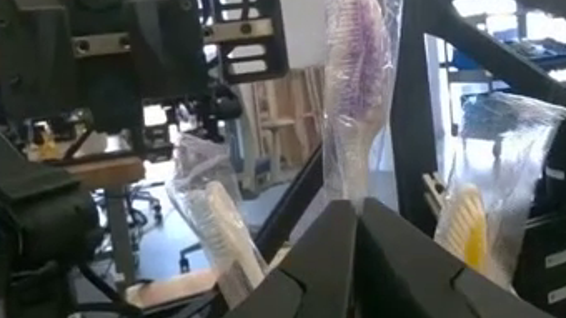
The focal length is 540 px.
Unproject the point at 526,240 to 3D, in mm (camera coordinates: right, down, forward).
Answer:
(272, 91, 594)

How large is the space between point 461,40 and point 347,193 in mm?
619

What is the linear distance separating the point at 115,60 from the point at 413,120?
0.341 metres

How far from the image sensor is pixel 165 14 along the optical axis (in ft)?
0.825

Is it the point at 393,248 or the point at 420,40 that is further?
the point at 420,40

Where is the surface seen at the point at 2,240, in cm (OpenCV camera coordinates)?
(-20.7, 6.0, 41.1)

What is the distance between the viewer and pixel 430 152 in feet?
1.770

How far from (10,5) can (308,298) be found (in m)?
0.227

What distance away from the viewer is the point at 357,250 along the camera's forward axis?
0.087m

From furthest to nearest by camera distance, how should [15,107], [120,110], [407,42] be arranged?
[407,42]
[120,110]
[15,107]

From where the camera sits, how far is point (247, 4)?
286 mm

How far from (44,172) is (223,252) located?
0.943 feet

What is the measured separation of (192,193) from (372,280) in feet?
0.478

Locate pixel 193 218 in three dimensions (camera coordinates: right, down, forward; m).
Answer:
(-0.036, 0.024, 0.223)

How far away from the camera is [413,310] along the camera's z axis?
2.68 inches

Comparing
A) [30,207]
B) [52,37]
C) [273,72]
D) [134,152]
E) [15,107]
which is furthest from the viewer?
[134,152]

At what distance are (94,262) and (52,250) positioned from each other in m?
0.084

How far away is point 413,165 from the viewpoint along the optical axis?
1.776 feet

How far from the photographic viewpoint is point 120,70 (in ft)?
0.876

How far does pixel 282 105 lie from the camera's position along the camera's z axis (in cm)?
486.8

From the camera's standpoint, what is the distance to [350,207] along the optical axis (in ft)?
0.328

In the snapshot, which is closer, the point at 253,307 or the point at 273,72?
the point at 253,307

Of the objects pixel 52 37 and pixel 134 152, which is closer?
pixel 52 37
